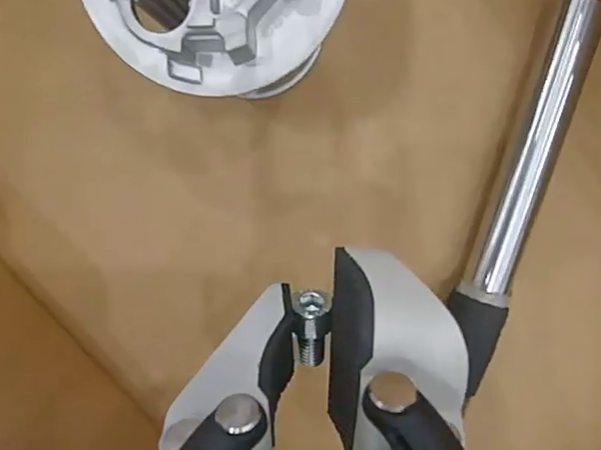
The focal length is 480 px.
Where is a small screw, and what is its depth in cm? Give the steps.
Pixel: (310, 304)
Edges: (311, 289), (311, 366)
Apparent span = 366 − 289 = 77 px
Real span ≈ 1.9 cm
Depth = focal length × real span / apparent span = 480 × 1.9 / 77 = 11.8 cm
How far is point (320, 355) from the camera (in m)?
0.12
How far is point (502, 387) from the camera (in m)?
0.17
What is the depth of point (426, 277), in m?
0.16
